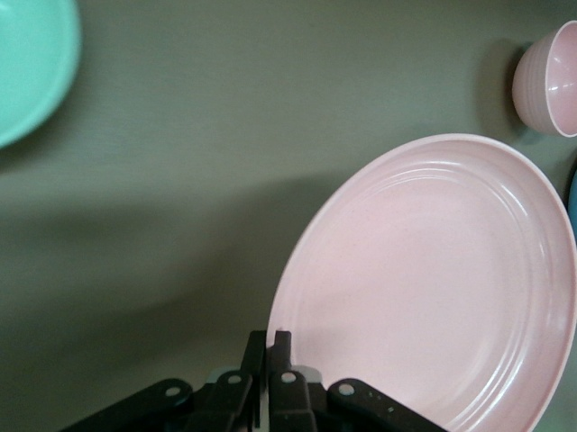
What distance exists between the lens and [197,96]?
249 mm

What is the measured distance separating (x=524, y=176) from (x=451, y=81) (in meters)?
0.258

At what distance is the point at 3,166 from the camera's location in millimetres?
199

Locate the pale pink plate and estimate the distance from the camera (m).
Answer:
(433, 288), 0.183 m

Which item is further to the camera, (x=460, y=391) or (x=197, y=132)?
(x=197, y=132)

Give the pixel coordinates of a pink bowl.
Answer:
(549,80)

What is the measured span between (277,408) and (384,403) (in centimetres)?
3.2

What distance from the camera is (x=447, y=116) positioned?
1.262 ft

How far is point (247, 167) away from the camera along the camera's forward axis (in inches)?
10.79

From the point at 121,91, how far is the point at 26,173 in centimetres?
7.5

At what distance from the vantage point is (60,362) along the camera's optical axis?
0.224m

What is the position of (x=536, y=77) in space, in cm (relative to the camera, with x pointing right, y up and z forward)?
(27.4, 15.9, 38.6)

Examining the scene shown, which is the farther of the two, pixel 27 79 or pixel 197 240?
pixel 197 240

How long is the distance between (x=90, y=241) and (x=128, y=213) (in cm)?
2.9

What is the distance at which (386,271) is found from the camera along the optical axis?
0.558 feet

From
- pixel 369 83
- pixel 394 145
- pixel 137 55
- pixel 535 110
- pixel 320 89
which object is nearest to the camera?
pixel 137 55

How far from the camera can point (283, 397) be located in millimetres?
105

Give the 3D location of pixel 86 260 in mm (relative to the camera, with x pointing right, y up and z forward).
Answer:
(-133, -26, 225)

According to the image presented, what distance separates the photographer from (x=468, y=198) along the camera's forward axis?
0.570 ft
